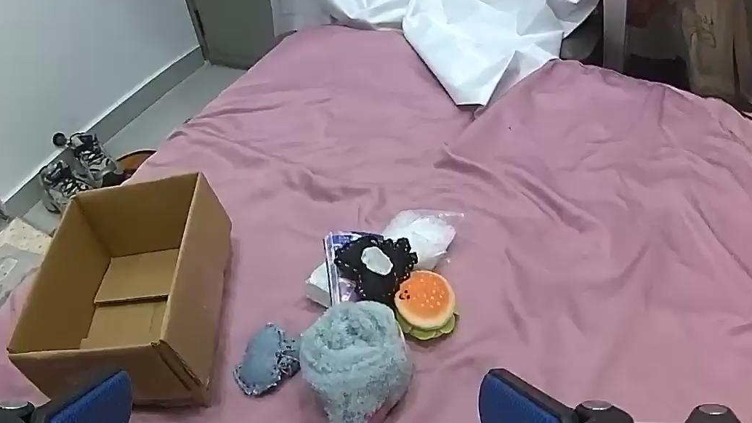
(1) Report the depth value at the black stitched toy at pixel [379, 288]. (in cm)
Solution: Somewhere near 42 centimeters.
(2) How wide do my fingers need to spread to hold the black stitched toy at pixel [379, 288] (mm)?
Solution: 56 millimeters
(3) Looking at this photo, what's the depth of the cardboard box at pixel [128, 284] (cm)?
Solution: I'd say 54 centimeters.
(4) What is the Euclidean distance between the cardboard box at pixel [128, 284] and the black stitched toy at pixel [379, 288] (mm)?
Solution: My estimate is 270 millimeters.
